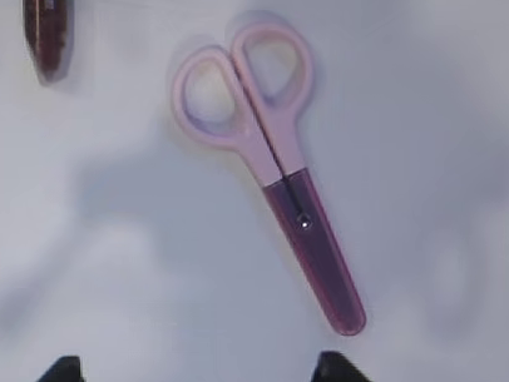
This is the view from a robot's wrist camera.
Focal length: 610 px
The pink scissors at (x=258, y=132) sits 0.125 meters from the gripper's fingertips.
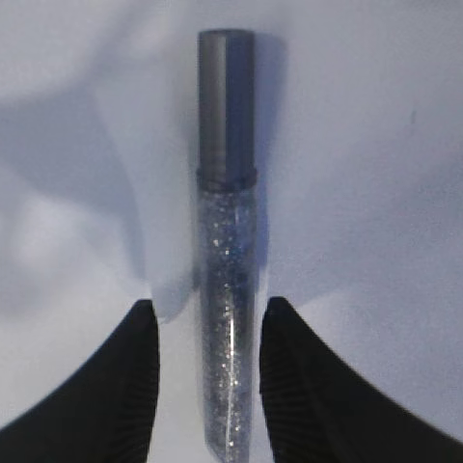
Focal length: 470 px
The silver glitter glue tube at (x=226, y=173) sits 0.038 meters from the gripper's fingertips.
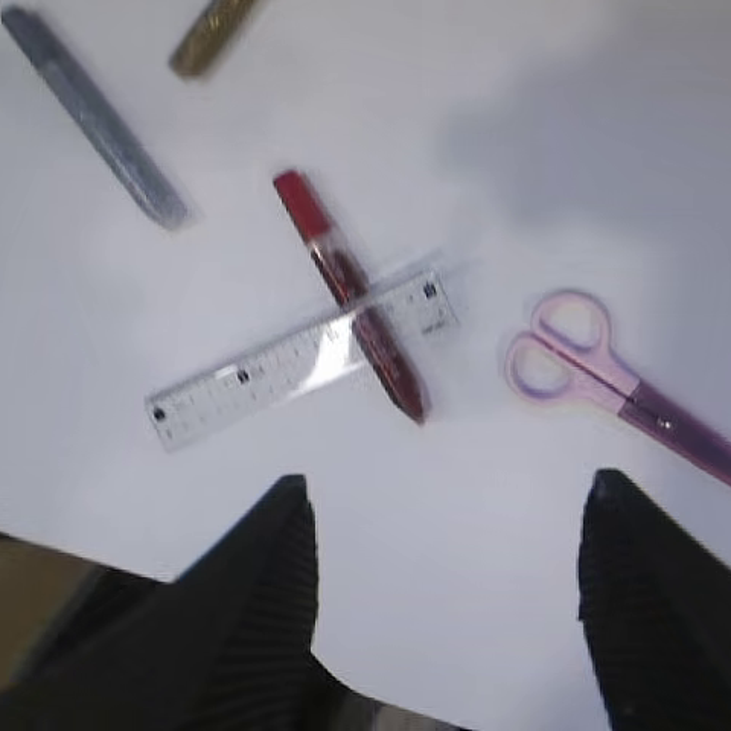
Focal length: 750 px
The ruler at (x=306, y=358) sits 0.230 meters from the gripper's fingertips.
